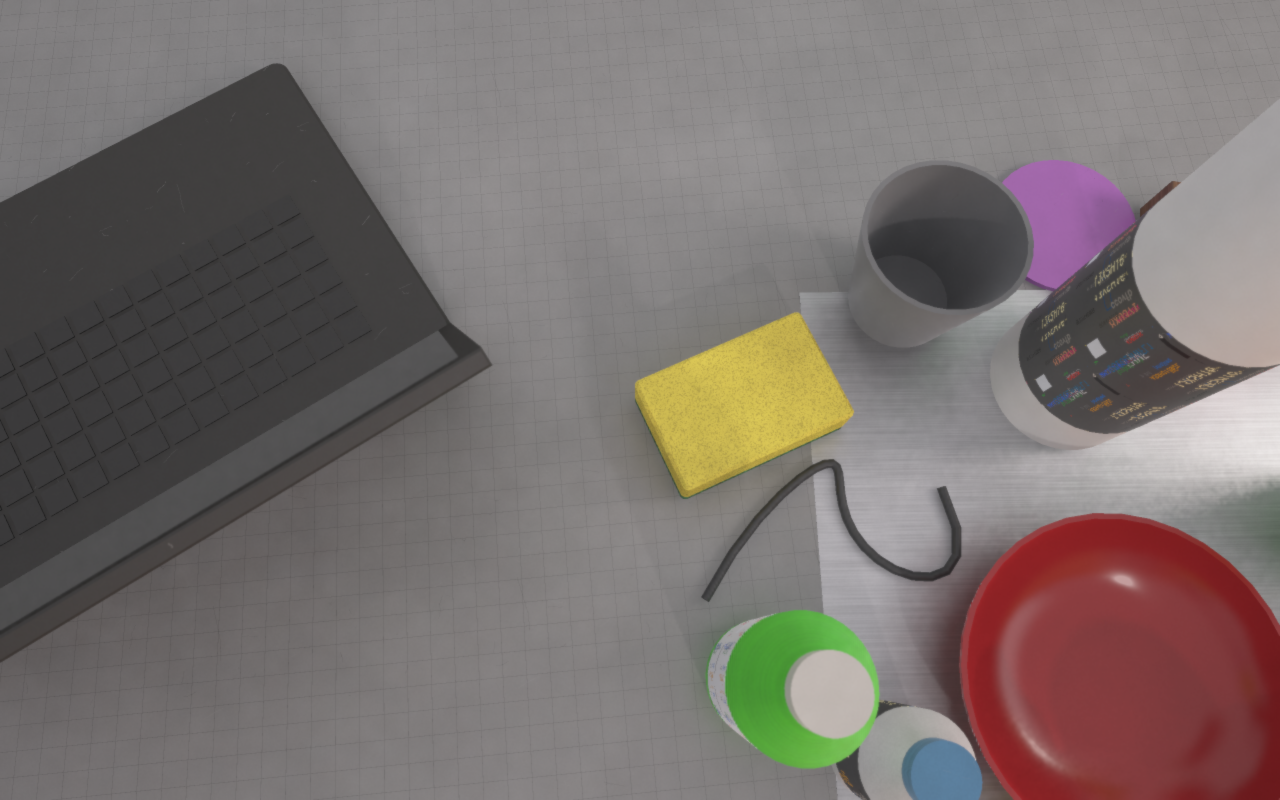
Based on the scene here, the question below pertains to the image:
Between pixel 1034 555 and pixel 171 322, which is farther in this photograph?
pixel 171 322

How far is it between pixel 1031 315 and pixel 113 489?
1.756 ft

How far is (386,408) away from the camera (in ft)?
1.000

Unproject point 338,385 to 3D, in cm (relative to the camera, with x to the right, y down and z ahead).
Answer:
(-18.0, -0.9, 50.3)

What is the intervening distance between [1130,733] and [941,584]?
4.84 inches

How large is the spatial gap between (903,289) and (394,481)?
13.19 inches

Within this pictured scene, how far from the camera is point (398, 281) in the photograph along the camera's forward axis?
1.713 ft

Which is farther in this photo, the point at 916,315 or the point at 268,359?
the point at 268,359

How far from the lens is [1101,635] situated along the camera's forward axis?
47.2 cm

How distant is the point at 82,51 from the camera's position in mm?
583

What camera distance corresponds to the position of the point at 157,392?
0.500 metres

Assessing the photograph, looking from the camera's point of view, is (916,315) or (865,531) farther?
(865,531)

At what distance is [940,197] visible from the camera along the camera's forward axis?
0.486m

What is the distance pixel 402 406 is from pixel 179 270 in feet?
1.002

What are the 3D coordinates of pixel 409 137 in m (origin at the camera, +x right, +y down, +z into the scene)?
(-0.155, -0.176, 0.565)

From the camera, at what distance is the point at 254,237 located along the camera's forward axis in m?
0.529

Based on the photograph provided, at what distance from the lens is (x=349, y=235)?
531 millimetres
